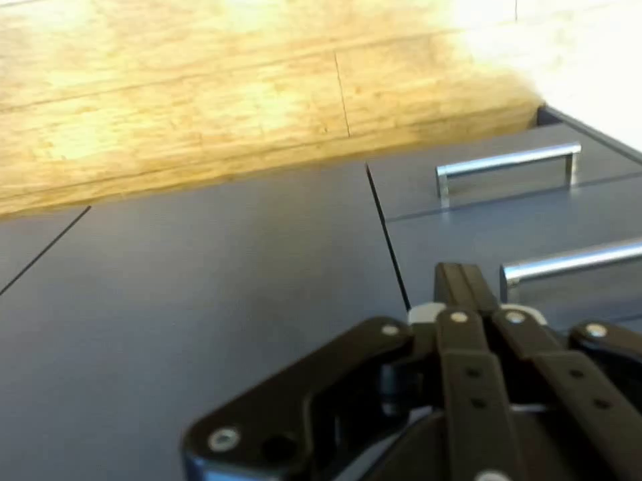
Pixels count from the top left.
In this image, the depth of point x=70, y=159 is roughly 85.9 cm.
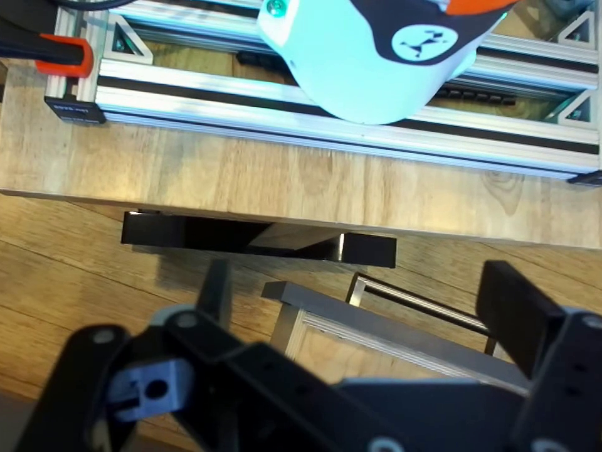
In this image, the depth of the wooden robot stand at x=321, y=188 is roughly 40.9 cm.
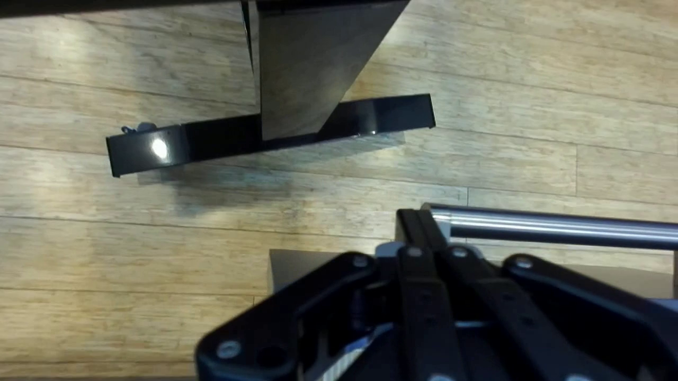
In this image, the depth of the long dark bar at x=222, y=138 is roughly 69.6 cm.
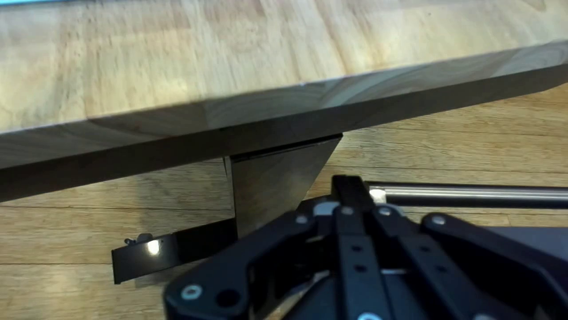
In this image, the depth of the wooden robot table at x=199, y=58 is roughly 15.5 cm.
